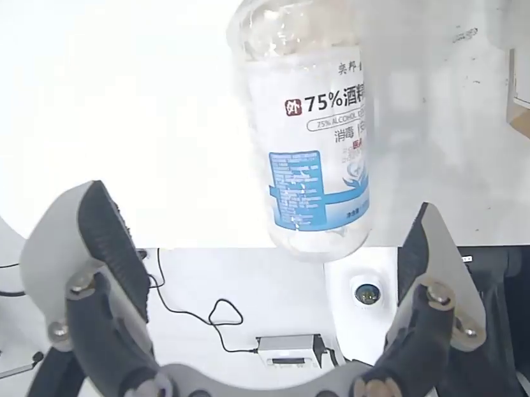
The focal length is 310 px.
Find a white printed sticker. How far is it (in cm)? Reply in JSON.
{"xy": [308, 100], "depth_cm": 13.7}
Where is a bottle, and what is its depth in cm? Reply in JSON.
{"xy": [291, 34], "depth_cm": 13.0}
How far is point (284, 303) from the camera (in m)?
1.162
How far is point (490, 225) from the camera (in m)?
0.217
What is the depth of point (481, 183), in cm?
20.3
